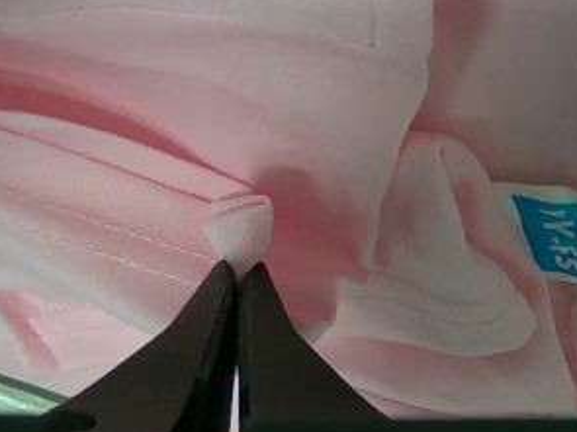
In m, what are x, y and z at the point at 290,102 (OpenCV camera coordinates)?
(0.000, -0.021, 0.138)

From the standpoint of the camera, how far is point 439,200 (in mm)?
137

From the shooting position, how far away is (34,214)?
173mm

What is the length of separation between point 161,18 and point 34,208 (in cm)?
6.0

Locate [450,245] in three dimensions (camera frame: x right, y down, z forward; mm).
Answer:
(30, 5, 143)

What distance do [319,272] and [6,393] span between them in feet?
0.71

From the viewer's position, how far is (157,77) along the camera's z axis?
15.0 cm

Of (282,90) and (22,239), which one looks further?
(22,239)

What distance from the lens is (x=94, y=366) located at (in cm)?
22.4

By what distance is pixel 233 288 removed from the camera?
12.9 cm

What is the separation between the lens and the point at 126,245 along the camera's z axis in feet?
0.55

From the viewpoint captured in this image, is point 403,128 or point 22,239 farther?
point 22,239

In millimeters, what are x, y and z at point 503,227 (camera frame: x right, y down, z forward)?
(41, 2, 146)

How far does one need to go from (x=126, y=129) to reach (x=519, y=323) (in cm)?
8.9

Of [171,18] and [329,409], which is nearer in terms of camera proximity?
[329,409]

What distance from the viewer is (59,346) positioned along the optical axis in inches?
8.85

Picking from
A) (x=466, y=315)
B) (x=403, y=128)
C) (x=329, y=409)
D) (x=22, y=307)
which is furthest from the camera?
(x=22, y=307)

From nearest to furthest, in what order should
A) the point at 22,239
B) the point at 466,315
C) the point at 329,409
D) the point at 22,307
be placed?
the point at 329,409 < the point at 466,315 < the point at 22,239 < the point at 22,307

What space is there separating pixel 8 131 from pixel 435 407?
119mm

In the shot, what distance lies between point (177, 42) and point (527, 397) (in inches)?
4.30

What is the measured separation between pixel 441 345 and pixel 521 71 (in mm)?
64

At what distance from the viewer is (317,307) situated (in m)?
0.16

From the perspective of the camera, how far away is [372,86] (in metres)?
0.13
